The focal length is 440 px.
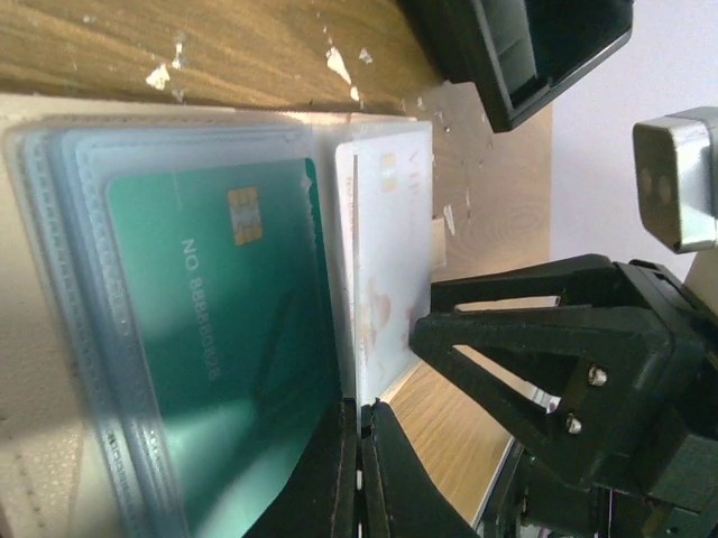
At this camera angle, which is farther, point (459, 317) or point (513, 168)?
point (513, 168)

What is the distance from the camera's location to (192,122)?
8.6cm

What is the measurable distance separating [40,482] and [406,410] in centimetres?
14.6

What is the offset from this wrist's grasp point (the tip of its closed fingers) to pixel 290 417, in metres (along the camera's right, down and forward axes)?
(-0.018, 0.003, 0.019)

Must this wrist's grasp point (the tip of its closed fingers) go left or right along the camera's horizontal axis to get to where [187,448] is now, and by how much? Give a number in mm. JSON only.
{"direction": "left", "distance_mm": 34}

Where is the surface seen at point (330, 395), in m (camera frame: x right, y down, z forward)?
(-0.008, 0.036, 0.130)

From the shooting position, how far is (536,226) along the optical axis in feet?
1.595

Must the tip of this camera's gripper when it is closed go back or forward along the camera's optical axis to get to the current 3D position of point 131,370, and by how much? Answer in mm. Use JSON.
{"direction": "back", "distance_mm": 20}

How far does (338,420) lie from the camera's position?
8.2 centimetres

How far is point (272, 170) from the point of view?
101mm

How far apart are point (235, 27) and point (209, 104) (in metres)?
0.021

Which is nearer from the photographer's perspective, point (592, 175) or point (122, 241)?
point (122, 241)

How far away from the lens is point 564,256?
0.621 meters

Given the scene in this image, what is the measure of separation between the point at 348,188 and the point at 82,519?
0.092m

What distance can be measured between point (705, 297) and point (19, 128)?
204mm

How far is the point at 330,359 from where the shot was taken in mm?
129

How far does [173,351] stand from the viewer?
82 millimetres

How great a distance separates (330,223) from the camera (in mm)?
121

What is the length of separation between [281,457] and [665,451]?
0.375 ft

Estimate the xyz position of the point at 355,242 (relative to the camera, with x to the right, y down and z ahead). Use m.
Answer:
(-0.001, -0.009, 0.128)

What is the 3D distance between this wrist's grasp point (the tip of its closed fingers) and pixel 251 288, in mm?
39

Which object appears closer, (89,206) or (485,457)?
(89,206)

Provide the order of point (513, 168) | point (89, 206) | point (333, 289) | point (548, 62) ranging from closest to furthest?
point (89, 206) < point (333, 289) < point (548, 62) < point (513, 168)

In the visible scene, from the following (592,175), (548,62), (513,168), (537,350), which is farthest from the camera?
(592,175)

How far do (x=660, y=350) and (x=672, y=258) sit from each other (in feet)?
1.760

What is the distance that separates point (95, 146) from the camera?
0.067 meters

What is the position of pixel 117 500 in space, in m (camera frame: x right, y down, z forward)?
(-0.042, 0.040, 0.076)
